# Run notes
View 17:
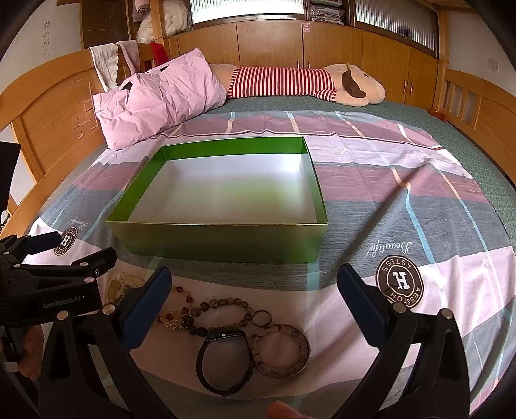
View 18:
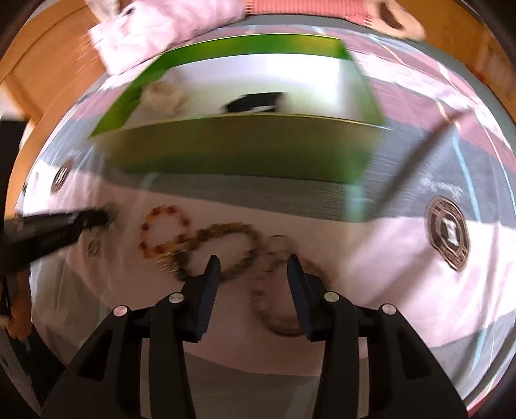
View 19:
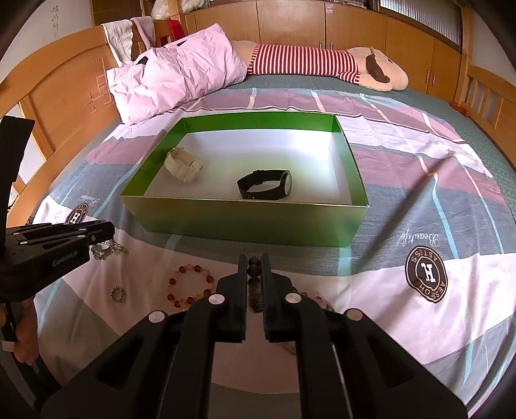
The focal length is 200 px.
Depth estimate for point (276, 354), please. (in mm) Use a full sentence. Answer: Relative to the camera, point (276, 354) sits at a depth of 148 mm.
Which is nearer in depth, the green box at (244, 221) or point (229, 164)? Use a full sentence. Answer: In the comparison between the green box at (244, 221) and point (229, 164), the closer to the camera is the green box at (244, 221).
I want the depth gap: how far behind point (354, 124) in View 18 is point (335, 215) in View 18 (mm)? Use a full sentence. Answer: Measured from the camera, point (335, 215) in View 18 sits behind point (354, 124) in View 18 by 52 mm.
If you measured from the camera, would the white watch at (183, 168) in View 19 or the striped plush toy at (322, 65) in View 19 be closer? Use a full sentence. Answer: Between the white watch at (183, 168) in View 19 and the striped plush toy at (322, 65) in View 19, the lens is nearest to the white watch.
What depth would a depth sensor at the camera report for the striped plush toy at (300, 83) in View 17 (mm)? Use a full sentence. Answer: The depth of the striped plush toy at (300, 83) in View 17 is 814 mm.
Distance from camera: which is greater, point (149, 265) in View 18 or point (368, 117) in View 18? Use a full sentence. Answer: Of point (149, 265) in View 18 and point (368, 117) in View 18, the one with the larger depth is point (149, 265) in View 18.
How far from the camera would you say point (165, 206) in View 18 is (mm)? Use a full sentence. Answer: Looking through the camera, point (165, 206) in View 18 is about 181 mm away.
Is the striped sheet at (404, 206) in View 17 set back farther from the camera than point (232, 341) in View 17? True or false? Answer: true
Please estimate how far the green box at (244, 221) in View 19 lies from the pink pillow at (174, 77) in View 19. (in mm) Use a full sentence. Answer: Taking depth into account, the green box at (244, 221) in View 19 and the pink pillow at (174, 77) in View 19 are 618 mm apart.
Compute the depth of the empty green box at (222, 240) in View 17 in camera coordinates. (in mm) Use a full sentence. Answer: The distance from the camera to the empty green box at (222, 240) in View 17 comes out to 210 mm.
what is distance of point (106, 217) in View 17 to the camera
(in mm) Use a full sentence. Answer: The z-distance from the camera to point (106, 217) in View 17 is 322 mm.
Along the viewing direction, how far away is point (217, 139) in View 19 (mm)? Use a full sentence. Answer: Point (217, 139) in View 19 lies at roughly 350 mm from the camera.
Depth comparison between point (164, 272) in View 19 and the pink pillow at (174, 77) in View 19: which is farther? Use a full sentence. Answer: Measured from the camera, the farther of point (164, 272) in View 19 and the pink pillow at (174, 77) in View 19 is the pink pillow at (174, 77) in View 19.
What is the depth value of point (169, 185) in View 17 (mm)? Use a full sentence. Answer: Judging by eye, point (169, 185) in View 17 is 375 mm from the camera.
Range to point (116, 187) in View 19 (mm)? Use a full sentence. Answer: Seen from the camera, point (116, 187) in View 19 lies at a depth of 328 mm.
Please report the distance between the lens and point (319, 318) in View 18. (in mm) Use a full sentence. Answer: From where the picture was taken, point (319, 318) in View 18 is about 67 mm away.
